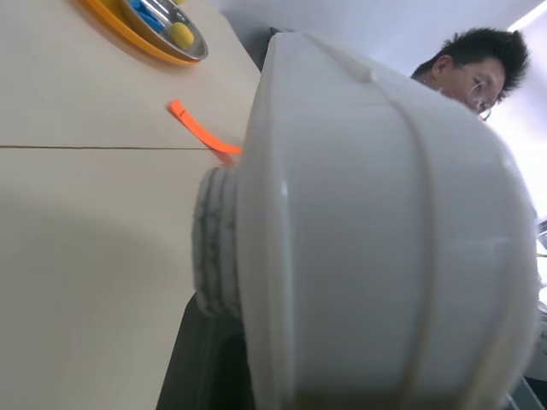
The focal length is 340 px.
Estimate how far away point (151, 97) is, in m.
0.37
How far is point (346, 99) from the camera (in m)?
0.07
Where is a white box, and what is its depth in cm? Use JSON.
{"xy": [368, 231], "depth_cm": 5.1}
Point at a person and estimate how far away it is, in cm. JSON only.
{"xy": [461, 65], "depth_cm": 85.1}
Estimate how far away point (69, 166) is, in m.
0.25
